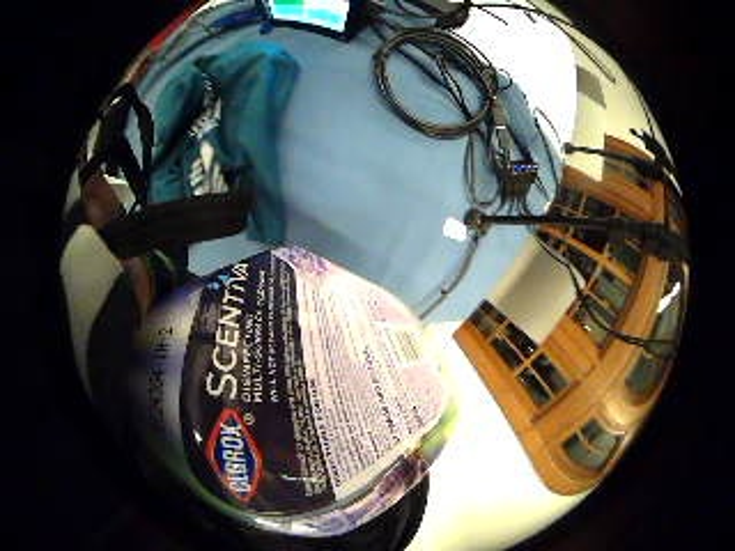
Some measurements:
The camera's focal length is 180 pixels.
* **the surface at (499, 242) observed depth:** 0.29 meters
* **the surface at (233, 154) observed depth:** 0.13 meters
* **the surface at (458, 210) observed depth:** 0.24 meters
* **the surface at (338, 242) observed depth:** 0.22 meters
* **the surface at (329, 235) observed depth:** 0.22 meters
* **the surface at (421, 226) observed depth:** 0.24 meters
